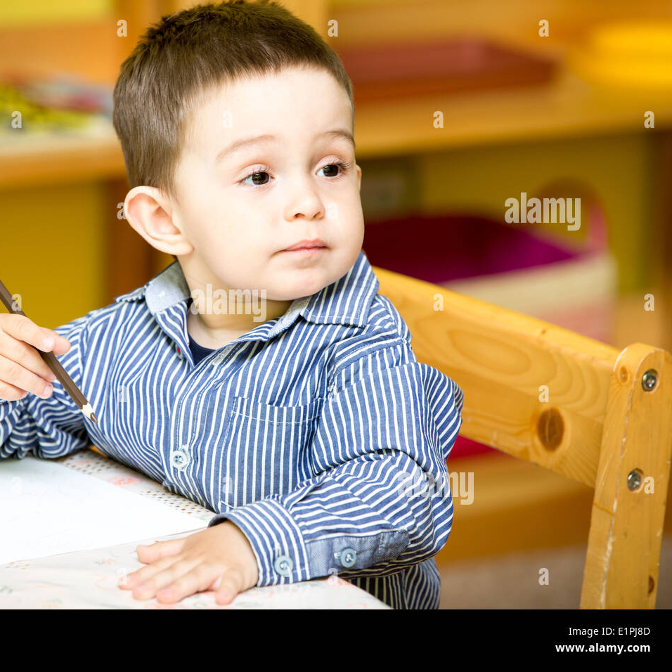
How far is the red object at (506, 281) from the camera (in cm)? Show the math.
Opposite edges: (367, 222), (613, 304)
Physical span ≈ 28.0 cm
Span in the image = √((613 - 367)² + (304 - 222)²) = 259 px
Focal length ≈ 2530 px
Depth = focal length × physical span / span in the image = 2530 × 28.0 / 259 = 273.5 cm
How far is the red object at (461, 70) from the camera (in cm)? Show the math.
Opposite edges: (352, 82), (555, 63)
Physical span ≈ 22.1 cm
Span in the image = √((555 - 352)² + (82 - 63)²) = 204 px
Depth = focal length × physical span / span in the image = 2530 × 22.1 / 204 = 274.1 cm
